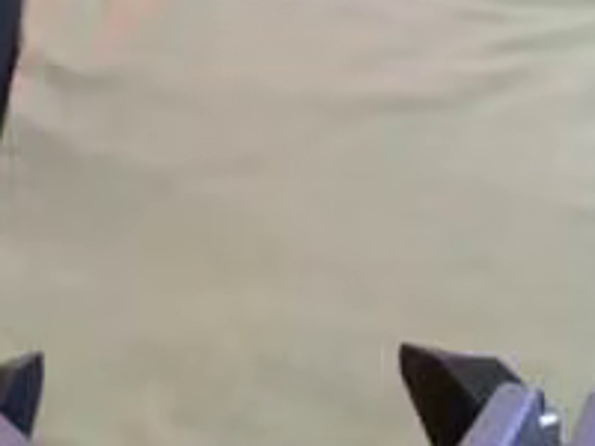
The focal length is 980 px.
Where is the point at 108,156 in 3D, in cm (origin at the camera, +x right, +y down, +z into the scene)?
(-6.6, -2.3, 33.6)

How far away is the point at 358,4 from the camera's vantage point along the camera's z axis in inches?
19.92

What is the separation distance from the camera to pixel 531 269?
39.9cm

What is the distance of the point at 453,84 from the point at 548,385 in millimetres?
180

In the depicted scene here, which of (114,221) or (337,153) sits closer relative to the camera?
(114,221)

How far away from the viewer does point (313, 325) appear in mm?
320

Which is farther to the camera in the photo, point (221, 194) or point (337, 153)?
point (337, 153)

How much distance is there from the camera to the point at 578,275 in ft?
1.345

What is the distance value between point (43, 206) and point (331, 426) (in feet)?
0.364

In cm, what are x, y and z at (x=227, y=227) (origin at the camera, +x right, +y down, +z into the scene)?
(-2.5, 0.1, 33.6)

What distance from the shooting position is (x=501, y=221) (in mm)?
416

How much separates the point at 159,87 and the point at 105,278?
0.352ft

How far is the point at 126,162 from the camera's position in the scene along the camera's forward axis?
33.8 centimetres

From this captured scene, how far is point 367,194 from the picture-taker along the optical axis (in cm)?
38.6

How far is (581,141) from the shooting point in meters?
0.499

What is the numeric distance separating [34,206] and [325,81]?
0.564ft

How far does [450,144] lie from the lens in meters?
0.443

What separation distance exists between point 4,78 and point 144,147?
0.057 meters

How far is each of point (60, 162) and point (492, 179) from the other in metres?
0.199

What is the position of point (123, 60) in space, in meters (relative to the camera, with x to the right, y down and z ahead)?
(-0.069, -0.064, 0.380)
